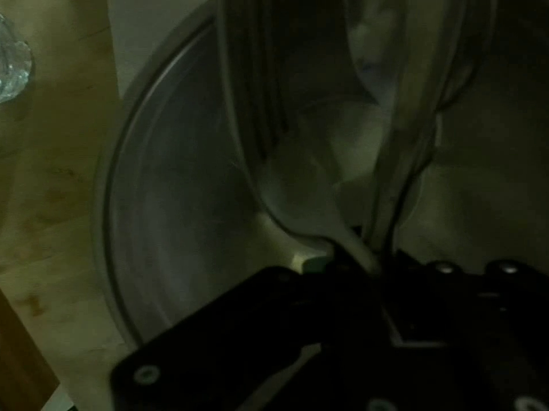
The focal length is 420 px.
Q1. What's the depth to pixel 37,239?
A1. 339 millimetres.

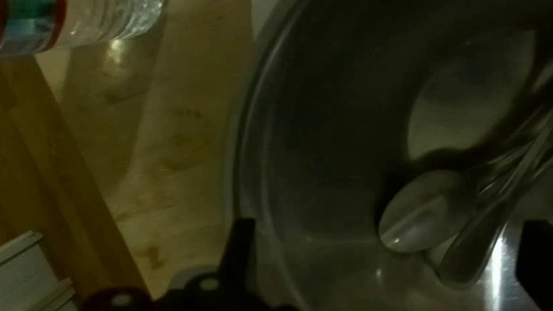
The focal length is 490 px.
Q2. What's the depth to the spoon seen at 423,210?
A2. 277 millimetres.

